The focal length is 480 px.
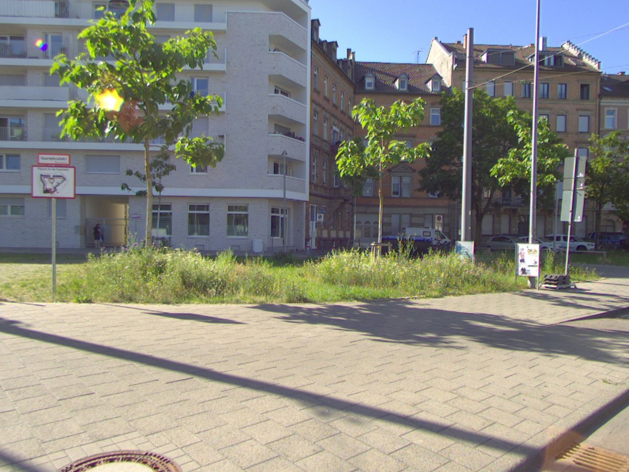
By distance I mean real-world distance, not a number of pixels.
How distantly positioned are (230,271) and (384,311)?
4.01m

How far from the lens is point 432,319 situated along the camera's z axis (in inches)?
314

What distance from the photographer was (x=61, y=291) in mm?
9155

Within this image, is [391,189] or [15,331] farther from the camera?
[391,189]

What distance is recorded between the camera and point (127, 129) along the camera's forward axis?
31.7 ft

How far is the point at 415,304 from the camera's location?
9487mm

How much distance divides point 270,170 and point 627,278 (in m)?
23.5

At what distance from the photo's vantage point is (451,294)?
11.3 meters

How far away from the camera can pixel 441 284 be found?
11.7 m

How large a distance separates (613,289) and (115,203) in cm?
3758

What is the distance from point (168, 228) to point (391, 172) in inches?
993

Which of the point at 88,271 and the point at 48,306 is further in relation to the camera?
the point at 88,271

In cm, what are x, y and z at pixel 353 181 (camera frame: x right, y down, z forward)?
(194, -264, 2430)

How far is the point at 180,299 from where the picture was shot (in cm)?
897

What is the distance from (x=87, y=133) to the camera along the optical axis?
36.0ft

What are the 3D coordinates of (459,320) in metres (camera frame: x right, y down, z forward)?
(2.37, 1.33, 7.98)

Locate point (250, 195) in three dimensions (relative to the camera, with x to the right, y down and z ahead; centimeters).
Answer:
(-459, -280, 3392)

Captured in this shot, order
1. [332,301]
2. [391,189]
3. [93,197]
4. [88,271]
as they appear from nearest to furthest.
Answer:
[332,301], [88,271], [93,197], [391,189]

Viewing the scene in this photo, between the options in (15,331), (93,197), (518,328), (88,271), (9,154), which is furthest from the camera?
(93,197)

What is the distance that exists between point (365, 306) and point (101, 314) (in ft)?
15.1

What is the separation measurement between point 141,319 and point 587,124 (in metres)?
57.0

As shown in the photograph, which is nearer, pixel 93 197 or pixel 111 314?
pixel 111 314

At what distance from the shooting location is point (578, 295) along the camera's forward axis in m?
12.3
